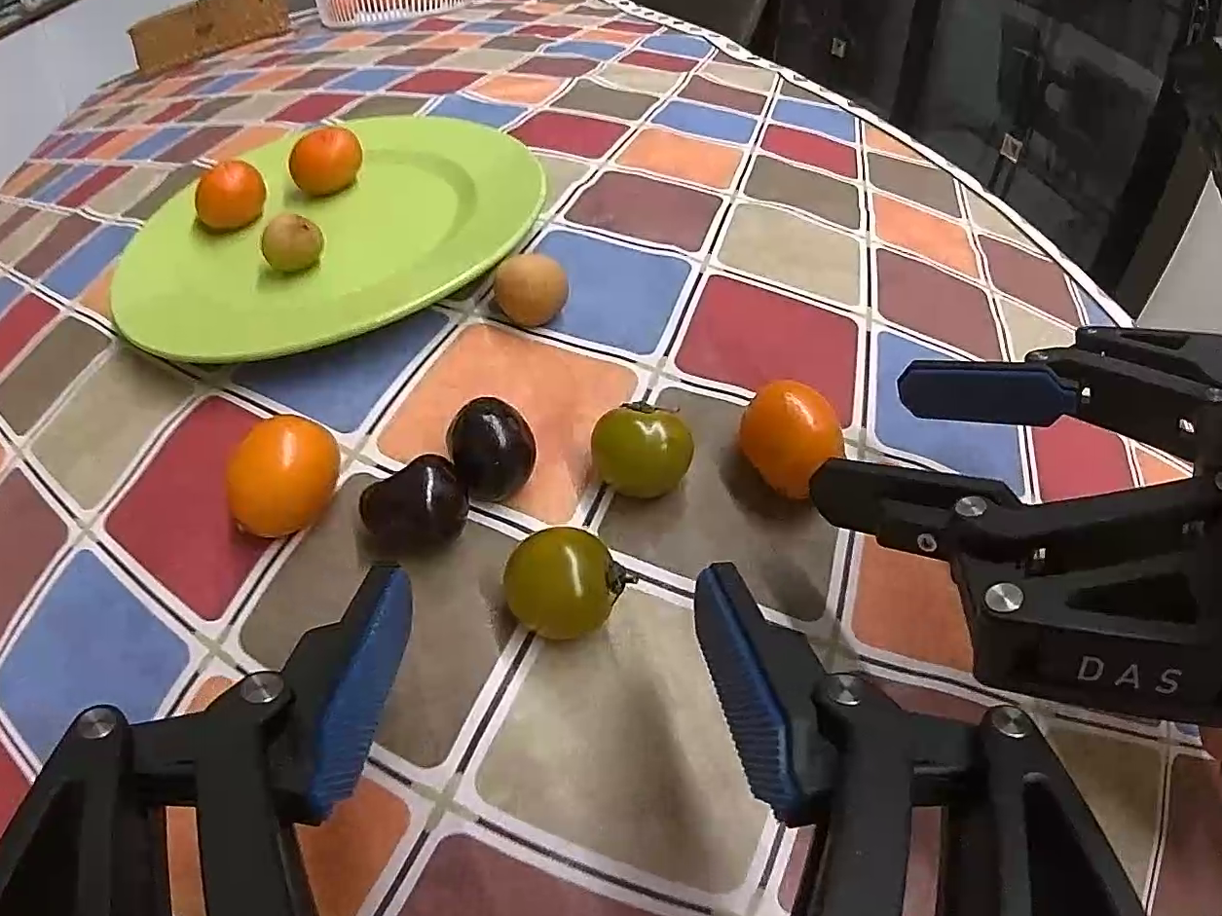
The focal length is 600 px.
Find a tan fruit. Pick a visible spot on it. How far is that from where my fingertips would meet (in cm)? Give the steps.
Where the fingertips would meet: pixel (551, 577), depth ~ 13.1 cm
Tan fruit: pixel (531, 288), depth ~ 20.3 cm
Forward = object depth - fingertip depth = 20.3 - 13.1 = 7.2 cm
Right of the fingertips ~ -0.7 cm
Down from the fingertips ~ -8.1 cm
Distance = sqrt(forward**2 + right**2 + down**2) = sqrt(7.2**2 + (-0.7)**2 + (-8.1)**2) = 10.9 cm
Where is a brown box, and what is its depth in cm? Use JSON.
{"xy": [209, 23], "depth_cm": 62.4}
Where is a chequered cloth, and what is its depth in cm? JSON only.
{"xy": [755, 345], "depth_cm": 21.1}
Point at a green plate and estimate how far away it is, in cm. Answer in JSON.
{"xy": [404, 247], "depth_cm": 24.6}
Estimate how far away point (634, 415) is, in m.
0.159
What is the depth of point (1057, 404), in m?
0.119
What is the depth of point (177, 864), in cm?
9.5
